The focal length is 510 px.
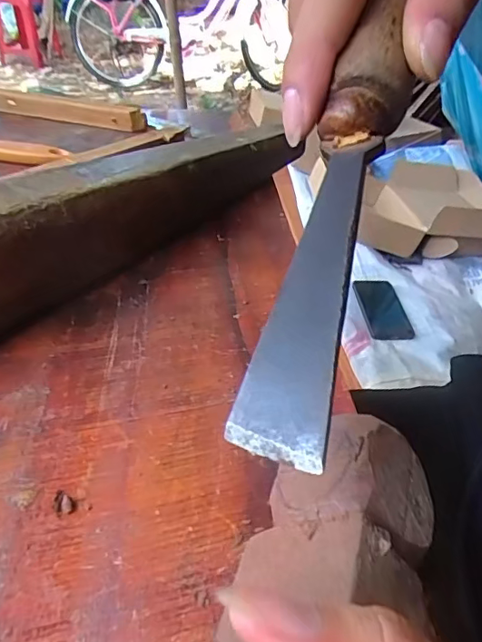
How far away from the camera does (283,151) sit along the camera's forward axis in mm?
415

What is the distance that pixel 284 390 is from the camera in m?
0.126

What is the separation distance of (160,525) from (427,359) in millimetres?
728

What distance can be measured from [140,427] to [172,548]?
0.056 meters

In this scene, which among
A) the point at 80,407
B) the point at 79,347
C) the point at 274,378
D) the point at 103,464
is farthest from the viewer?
the point at 79,347

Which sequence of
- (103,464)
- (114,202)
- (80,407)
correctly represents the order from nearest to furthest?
1. (103,464)
2. (80,407)
3. (114,202)

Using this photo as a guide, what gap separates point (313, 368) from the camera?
126 mm

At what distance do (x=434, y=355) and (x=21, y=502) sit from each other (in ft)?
2.506

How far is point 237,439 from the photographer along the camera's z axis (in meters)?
0.126

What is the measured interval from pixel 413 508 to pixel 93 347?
0.167m

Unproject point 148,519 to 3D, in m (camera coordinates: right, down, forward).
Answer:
(-0.033, 0.071, 0.181)

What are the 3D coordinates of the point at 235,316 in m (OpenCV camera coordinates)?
(-0.003, -0.002, 0.274)

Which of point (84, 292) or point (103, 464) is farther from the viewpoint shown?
point (84, 292)

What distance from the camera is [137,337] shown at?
257mm

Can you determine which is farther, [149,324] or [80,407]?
[149,324]

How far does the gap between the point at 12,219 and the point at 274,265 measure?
148 mm

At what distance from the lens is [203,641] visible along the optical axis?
0.490 feet

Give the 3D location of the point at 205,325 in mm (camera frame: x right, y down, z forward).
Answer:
(-18, 3, 267)

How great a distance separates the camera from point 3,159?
430mm

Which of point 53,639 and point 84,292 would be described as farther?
point 84,292

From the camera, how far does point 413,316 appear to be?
0.937 meters

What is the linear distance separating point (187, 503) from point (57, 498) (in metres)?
0.047

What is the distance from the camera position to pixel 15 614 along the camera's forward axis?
0.154 m
